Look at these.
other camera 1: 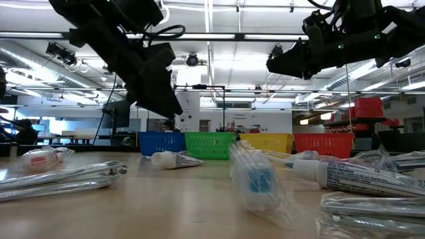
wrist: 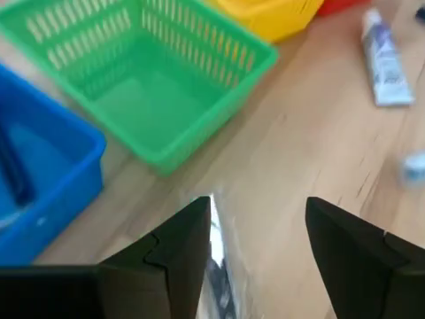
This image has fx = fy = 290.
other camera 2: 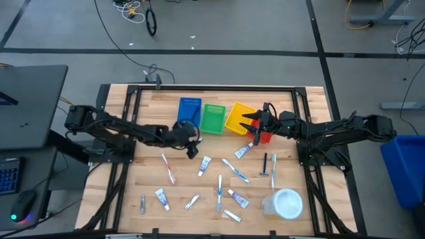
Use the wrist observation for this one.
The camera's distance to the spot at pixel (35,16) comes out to 20.6 cm.
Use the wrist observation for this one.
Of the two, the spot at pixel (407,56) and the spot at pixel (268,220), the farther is the spot at pixel (407,56).
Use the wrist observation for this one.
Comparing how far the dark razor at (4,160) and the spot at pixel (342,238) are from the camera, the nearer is the spot at pixel (342,238).
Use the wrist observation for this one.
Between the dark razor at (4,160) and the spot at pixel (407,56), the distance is 36.0 cm.
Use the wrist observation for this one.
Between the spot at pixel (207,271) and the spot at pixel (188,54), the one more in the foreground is the spot at pixel (207,271).
